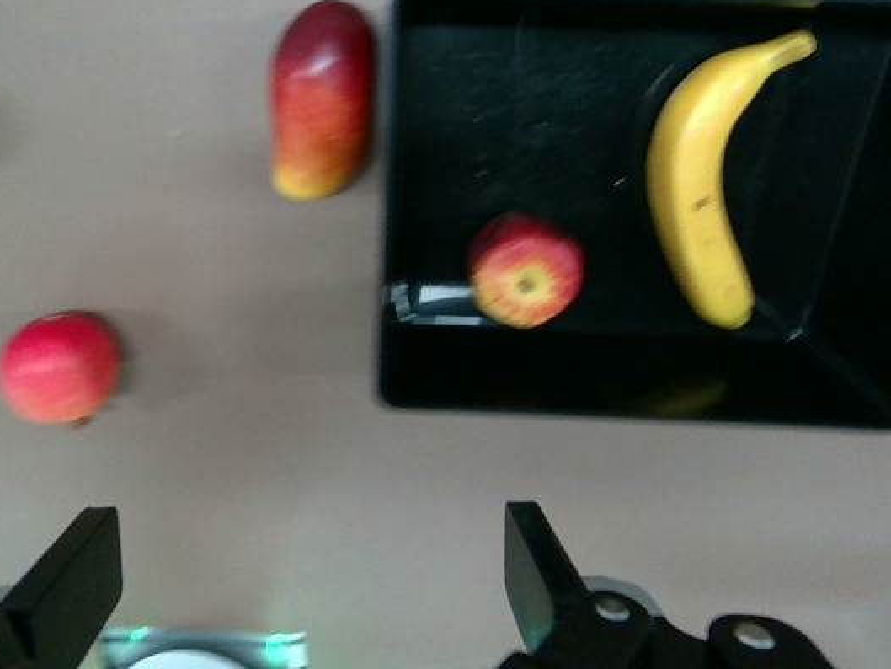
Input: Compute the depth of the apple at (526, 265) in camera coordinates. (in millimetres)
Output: 397 millimetres
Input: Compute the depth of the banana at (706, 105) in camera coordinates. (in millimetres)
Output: 385 millimetres
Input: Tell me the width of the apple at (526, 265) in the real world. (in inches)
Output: 2.9 inches
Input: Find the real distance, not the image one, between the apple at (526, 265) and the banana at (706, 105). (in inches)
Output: 5.6 inches
